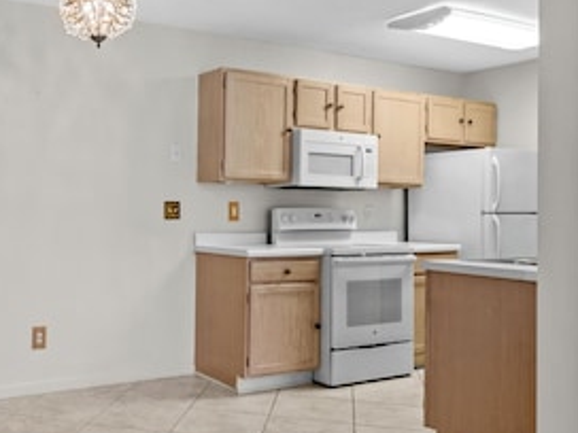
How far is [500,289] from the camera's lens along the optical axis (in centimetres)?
284

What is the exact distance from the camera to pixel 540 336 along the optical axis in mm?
2612

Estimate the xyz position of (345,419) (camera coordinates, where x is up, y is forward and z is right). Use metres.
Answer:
(-1.04, 3.57, 0.26)

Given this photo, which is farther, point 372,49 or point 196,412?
point 372,49

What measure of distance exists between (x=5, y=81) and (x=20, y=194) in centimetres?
64

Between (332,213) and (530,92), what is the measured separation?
73.1 inches

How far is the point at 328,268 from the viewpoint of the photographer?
4.19 metres

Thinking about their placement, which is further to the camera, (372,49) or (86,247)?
(372,49)

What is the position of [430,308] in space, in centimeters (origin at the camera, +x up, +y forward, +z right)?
(-41, 316, 60)

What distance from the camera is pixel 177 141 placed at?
4193mm

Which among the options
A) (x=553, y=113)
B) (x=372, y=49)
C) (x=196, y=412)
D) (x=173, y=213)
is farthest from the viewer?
(x=372, y=49)

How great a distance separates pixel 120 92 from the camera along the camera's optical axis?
154 inches

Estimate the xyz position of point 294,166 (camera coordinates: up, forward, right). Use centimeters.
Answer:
(33, 441, 1)

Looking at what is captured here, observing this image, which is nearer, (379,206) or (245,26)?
(245,26)

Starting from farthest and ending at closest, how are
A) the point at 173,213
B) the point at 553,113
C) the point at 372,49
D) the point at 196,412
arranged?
1. the point at 372,49
2. the point at 173,213
3. the point at 196,412
4. the point at 553,113

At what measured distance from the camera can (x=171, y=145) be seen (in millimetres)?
4161

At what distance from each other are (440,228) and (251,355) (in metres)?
2.04

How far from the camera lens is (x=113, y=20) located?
2491mm

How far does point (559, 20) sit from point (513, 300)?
1.04m

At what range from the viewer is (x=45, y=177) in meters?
3.62

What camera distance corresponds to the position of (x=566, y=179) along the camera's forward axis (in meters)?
2.53

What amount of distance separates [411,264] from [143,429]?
84.0 inches

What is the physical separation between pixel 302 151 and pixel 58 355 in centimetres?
200
